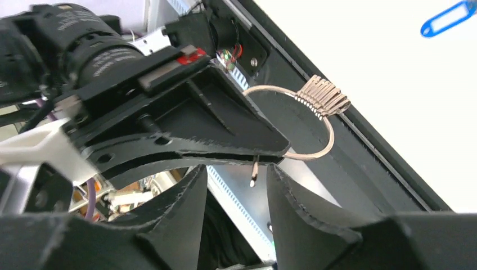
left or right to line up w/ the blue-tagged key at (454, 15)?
right

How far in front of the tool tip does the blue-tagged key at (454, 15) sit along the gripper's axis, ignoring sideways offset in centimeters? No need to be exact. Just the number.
19

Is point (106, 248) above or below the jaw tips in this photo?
below

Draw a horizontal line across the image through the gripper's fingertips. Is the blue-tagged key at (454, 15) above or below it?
above

